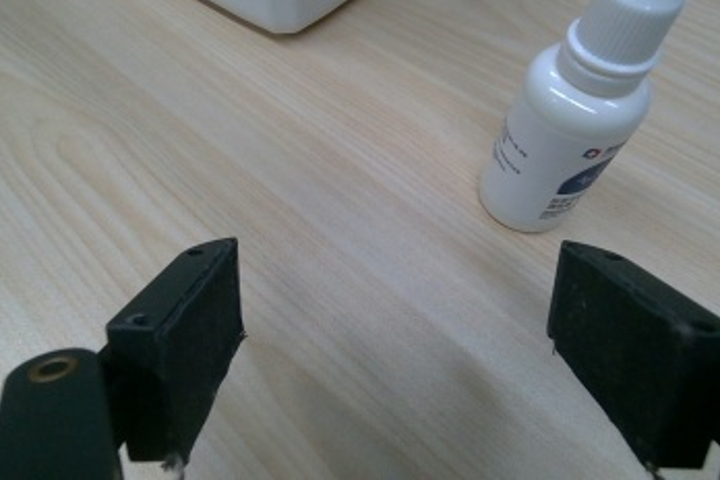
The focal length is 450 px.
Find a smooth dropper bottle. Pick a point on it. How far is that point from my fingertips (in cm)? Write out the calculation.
Where the fingertips would meet: at (386, 257), depth ≈ 11.2 cm
Smooth dropper bottle: at (578, 110), depth ≈ 10.5 cm
Ahead = object depth - fingertip depth = 10.5 - 11.2 = -0.7 cm
Right of the fingertips ≈ 4.5 cm
Down from the fingertips ≈ -3.5 cm
Distance = √(ahead² + right² + down²) = √((-0.7)² + 4.5² + (-3.5)²) = 5.7 cm
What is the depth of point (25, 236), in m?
0.14
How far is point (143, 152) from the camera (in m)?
0.16
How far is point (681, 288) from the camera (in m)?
0.14
